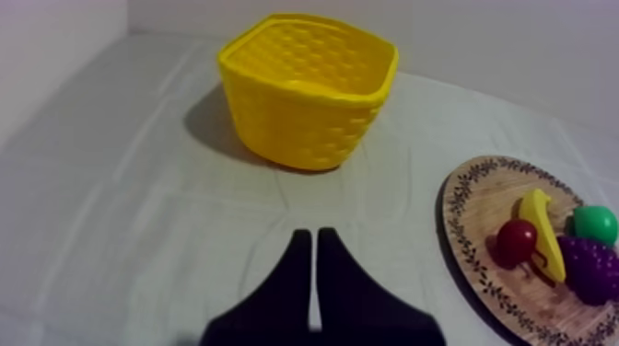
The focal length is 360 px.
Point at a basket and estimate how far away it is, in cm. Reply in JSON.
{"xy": [304, 124], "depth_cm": 36.5}
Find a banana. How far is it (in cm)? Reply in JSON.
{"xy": [543, 245], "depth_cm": 34.8}
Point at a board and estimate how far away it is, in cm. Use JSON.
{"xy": [450, 230], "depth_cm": 37.3}
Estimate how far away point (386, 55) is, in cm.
47.0
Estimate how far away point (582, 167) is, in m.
0.549
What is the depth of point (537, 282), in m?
0.338
